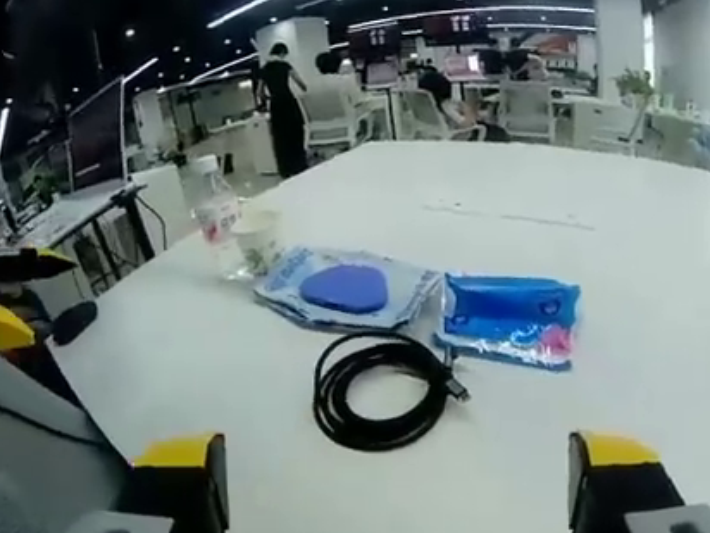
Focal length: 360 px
I'd like the distance from the camera to pixel (645, 213).

0.49 metres

I'd like the distance from the camera to pixel (626, 142).

2.21 metres

I'd like the distance from the camera to pixel (586, 416).

0.22 metres

I'd like the distance from the camera to pixel (486, 71).

2.87 metres

I'd like the distance from the camera to pixel (355, 35).

3.31 metres

I'd like the distance from the camera to pixel (485, 52).

2.78 metres

From pixel (486, 71), how far is pixel (586, 416)?

3.44 metres

Depth reading at pixel (678, 144)?

1.84 metres

